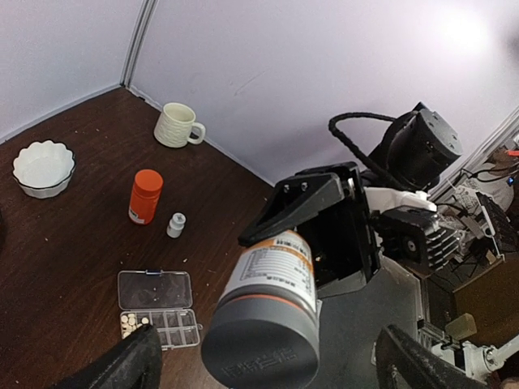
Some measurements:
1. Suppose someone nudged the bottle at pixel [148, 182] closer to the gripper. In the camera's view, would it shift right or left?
right
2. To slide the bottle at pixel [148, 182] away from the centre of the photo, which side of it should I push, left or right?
right
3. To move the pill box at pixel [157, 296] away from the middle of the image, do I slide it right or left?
left
